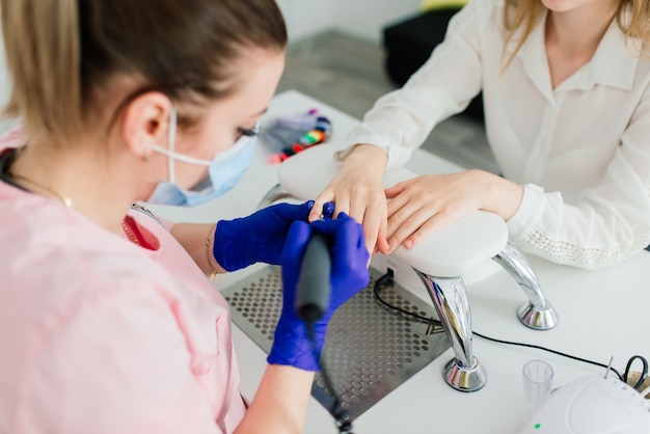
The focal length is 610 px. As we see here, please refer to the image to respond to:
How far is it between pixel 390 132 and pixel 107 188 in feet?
2.14

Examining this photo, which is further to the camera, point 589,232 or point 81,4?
point 589,232

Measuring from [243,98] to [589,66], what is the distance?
769 mm

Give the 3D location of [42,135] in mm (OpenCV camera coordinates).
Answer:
(-280, -81, 599)

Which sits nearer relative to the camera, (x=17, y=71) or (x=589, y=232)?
(x=17, y=71)

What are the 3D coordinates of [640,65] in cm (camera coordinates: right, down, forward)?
(55, -26, 106)

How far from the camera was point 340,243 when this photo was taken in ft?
2.22

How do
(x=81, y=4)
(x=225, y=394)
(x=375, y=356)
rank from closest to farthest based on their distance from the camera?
(x=81, y=4) → (x=225, y=394) → (x=375, y=356)

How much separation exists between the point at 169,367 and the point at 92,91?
267mm

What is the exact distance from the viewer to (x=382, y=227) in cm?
85

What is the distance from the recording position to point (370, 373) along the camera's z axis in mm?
853

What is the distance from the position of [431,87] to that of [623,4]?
0.37m

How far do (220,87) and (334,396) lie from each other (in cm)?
44

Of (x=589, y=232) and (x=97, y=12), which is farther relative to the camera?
(x=589, y=232)

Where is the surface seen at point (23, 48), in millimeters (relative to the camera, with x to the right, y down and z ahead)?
(-279, -156, 560)

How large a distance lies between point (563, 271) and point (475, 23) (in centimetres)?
56

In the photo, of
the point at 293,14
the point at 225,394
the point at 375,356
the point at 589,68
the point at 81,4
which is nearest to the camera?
the point at 81,4

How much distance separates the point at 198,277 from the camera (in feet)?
2.62

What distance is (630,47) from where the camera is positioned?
3.51 feet

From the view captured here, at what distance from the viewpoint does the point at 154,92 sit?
1.86ft

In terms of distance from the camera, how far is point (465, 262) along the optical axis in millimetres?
741

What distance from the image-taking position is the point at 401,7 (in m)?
3.78

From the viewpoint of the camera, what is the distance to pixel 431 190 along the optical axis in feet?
2.94
